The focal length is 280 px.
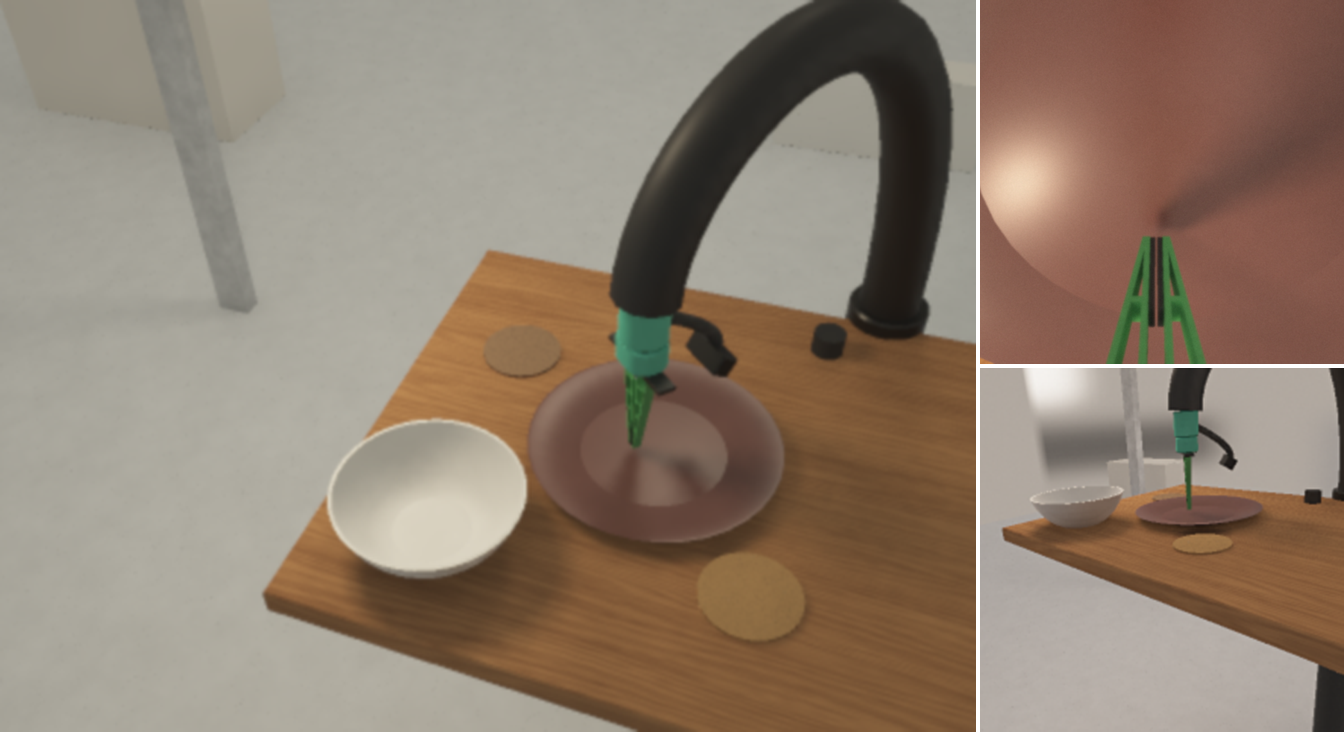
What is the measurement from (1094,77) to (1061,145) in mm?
26

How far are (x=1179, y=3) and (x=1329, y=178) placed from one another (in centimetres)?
7.8

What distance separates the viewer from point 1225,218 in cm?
11.1

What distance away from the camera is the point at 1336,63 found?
8.2cm

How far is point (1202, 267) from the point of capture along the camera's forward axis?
0.124 metres

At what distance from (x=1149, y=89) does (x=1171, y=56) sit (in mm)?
11

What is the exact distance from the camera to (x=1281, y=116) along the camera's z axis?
3.55 inches

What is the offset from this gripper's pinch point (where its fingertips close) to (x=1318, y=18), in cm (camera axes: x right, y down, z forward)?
(4.5, -6.9, -3.0)

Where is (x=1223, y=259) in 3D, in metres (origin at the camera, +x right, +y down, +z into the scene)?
(0.027, 0.034, 0.122)

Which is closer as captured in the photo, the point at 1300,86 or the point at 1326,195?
the point at 1300,86

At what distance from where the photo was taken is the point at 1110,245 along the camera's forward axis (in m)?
0.118

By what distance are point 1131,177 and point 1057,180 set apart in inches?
1.06

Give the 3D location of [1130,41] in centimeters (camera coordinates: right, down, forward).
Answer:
(-0.9, -3.9, 7.9)

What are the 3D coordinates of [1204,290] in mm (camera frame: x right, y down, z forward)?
(20, 51, 132)

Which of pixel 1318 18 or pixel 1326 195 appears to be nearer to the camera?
pixel 1318 18

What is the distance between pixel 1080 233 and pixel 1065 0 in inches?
3.17

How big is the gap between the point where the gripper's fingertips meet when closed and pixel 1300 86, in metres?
0.072

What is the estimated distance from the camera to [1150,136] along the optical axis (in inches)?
3.67

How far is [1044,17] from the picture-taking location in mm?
76

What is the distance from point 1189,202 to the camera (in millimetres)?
107

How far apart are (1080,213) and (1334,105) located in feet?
0.314

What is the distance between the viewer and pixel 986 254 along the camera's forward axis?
0.380ft
